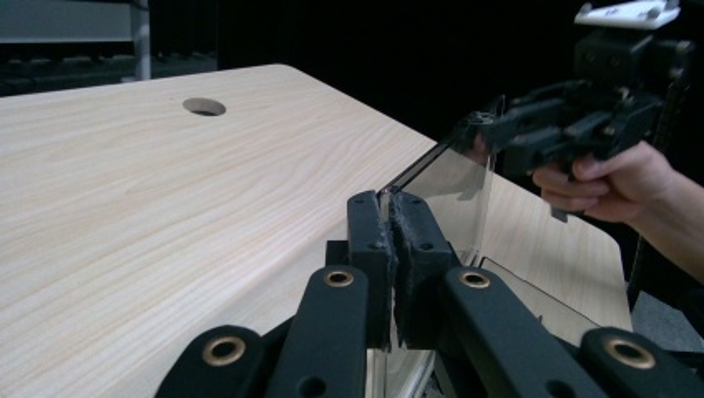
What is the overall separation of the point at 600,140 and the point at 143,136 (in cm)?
39.2

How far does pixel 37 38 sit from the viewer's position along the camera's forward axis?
1460mm

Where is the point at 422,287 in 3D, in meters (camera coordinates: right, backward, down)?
(0.015, -0.078, 0.019)

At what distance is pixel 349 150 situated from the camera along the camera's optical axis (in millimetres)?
460

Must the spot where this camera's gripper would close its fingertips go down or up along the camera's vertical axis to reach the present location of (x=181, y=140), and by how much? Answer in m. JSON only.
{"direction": "up", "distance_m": 0.069}

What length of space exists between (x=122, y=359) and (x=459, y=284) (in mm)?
205

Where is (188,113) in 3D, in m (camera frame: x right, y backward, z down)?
(-0.190, -0.418, -0.100)

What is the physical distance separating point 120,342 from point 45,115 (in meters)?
0.267

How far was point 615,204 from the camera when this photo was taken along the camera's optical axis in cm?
30.2

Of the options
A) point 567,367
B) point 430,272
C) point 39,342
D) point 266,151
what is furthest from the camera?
point 266,151

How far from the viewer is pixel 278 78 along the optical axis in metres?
0.583

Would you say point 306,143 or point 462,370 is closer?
point 462,370

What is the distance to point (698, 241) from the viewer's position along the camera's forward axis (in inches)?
11.88

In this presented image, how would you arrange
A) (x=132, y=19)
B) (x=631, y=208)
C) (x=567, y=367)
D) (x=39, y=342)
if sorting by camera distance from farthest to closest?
(x=132, y=19)
(x=631, y=208)
(x=39, y=342)
(x=567, y=367)

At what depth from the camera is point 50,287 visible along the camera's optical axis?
21.4 centimetres

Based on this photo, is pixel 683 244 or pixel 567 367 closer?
pixel 567 367

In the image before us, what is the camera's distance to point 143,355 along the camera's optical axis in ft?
0.652

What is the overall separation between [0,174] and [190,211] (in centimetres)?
13.6

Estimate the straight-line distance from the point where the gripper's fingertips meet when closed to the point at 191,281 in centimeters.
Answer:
18.4

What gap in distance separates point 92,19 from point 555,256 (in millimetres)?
1898

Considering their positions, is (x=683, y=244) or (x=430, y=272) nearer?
(x=430, y=272)

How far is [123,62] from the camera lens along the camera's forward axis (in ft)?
6.170

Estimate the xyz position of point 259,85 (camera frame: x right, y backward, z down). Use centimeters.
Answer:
(-13.9, -54.1, -17.1)

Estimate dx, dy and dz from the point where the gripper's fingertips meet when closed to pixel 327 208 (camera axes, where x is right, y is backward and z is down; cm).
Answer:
(-3.3, -24.1, 0.1)

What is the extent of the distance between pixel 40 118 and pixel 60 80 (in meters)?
1.707

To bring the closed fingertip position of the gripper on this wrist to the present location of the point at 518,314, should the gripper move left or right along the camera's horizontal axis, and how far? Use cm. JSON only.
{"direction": "right", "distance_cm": 1.9}

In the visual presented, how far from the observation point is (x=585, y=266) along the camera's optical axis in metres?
0.410
